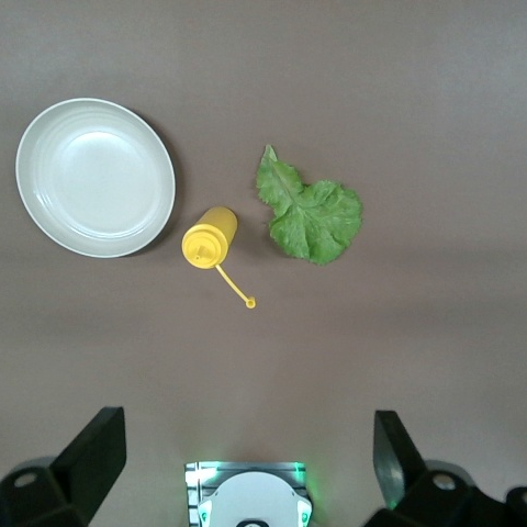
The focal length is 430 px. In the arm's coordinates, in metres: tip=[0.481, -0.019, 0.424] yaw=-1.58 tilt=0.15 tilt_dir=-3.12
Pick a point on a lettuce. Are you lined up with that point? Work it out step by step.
Lettuce: pixel (312, 217)
Where the gripper would land: (268, 228)
Gap right in the picture ≈ 0.058 m
Gap up in the picture ≈ 0.014 m
Picture right, in the arm's axes = (cos(yaw), sin(yaw)) = (cos(-1.58), sin(-1.58)) = (-0.009, -1.000)
Picture up, in the arm's axes = (-sin(yaw), cos(yaw)) = (1.000, -0.009)
Move = gap right · picture right + gap up · picture up = 0.058 · (-0.009, -1.000) + 0.014 · (1.000, -0.009) = (0.013, -0.058) m
Goal = tip + move = (0.481, -0.019) + (0.013, -0.058) = (0.494, -0.077) m
Length of the move = √(0.013² + (-0.058)²) = 0.059 m
Lined up (within 0.02 m)? 0.059 ≥ 0.02, so no
